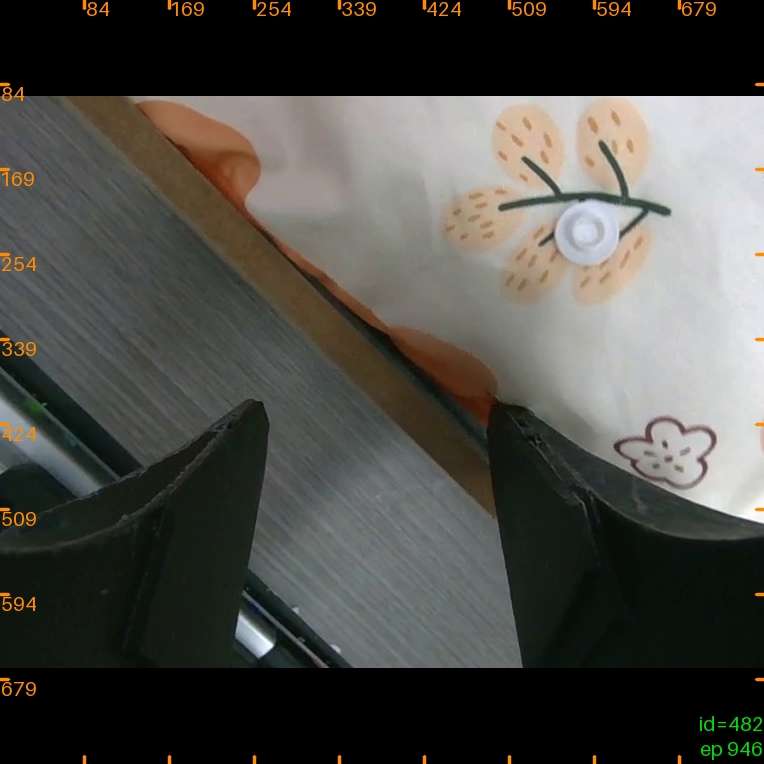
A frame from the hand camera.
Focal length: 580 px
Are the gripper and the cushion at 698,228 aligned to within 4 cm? No
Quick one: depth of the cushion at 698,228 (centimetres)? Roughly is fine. About 14 cm
